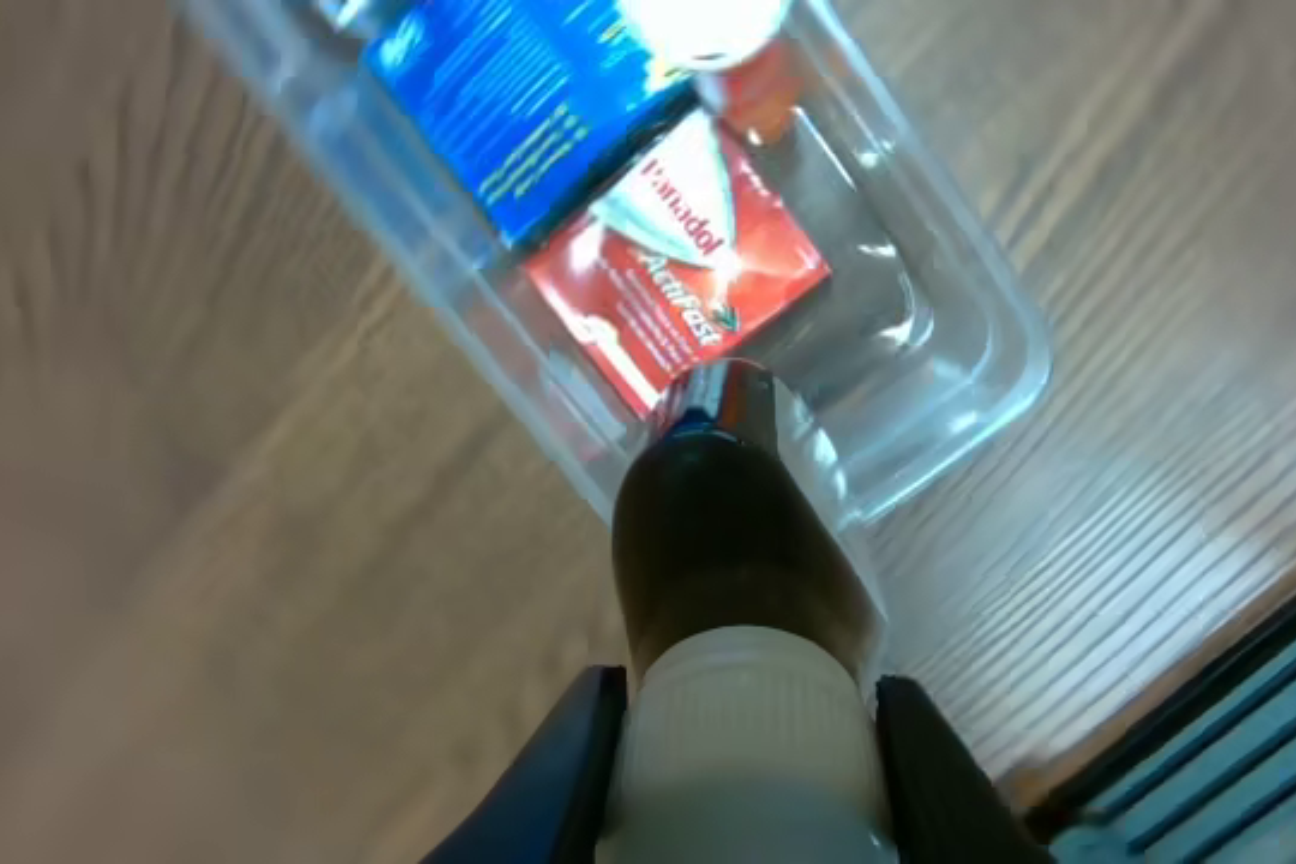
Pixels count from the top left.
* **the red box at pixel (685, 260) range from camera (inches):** 10.7
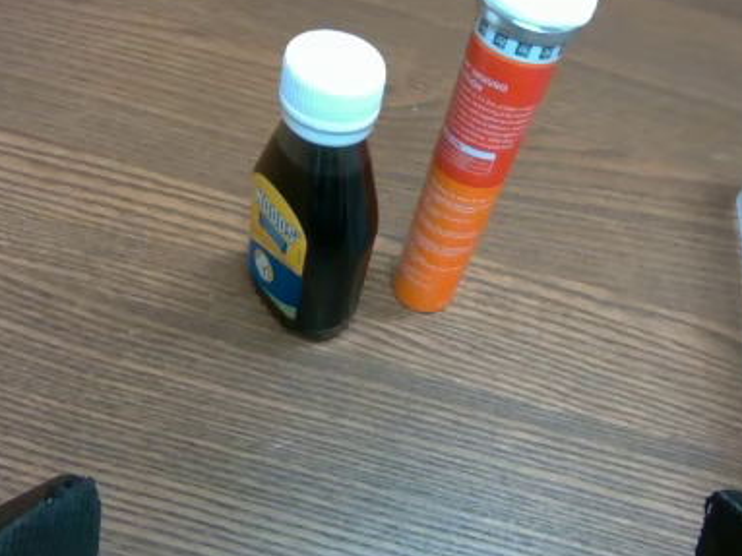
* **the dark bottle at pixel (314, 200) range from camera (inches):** 7.8
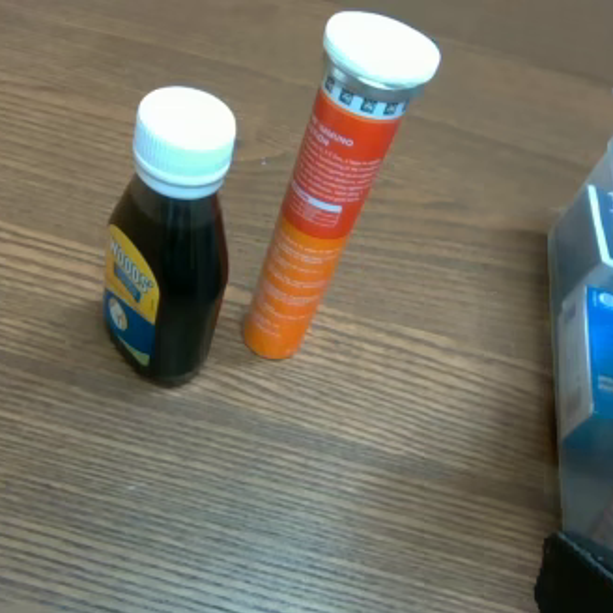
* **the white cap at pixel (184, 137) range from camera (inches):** 6.8
